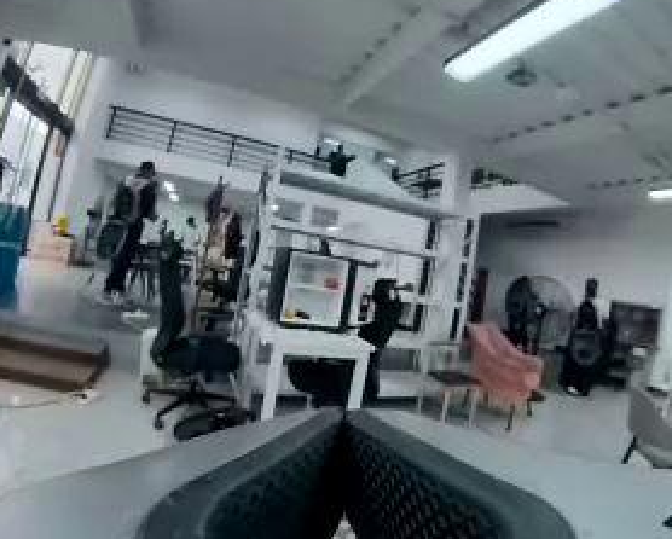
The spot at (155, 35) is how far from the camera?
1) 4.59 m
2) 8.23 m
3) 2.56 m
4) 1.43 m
3

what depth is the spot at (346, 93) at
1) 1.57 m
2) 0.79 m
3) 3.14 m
3

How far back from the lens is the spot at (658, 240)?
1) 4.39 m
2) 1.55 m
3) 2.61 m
1

